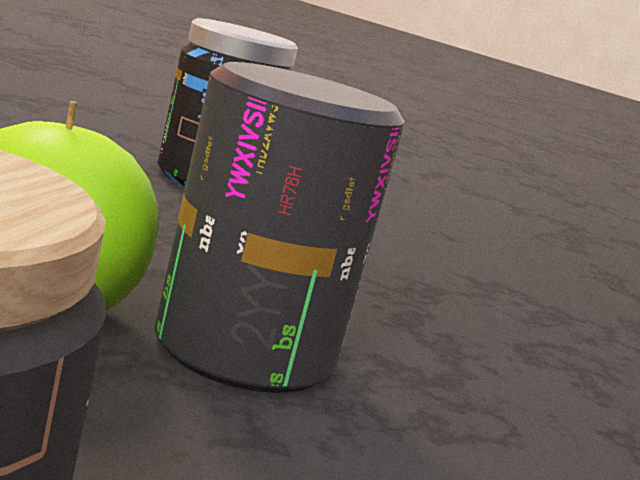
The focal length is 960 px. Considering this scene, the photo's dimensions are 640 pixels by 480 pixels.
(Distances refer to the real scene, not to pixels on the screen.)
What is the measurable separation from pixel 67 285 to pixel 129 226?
0.173m

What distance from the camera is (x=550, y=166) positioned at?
1.092 meters

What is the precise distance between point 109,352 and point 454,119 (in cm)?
98.6

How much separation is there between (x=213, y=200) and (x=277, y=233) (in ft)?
0.087

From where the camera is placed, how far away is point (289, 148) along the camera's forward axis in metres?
0.324

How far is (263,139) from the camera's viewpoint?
1.066 feet

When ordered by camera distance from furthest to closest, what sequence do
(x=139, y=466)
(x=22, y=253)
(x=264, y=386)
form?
1. (x=264, y=386)
2. (x=139, y=466)
3. (x=22, y=253)

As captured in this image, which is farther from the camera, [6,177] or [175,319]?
[175,319]

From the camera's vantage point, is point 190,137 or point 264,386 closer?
point 264,386

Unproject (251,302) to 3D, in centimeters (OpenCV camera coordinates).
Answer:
(-2.4, 2.2, 33.9)

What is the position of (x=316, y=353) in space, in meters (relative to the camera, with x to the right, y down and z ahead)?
(-0.001, 0.042, 0.355)

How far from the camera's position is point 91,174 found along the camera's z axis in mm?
335

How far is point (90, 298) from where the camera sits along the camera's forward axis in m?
0.190

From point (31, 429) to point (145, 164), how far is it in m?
0.477

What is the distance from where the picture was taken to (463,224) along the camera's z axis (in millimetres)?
701

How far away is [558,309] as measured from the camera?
0.554 m

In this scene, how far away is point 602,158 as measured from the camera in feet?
4.213
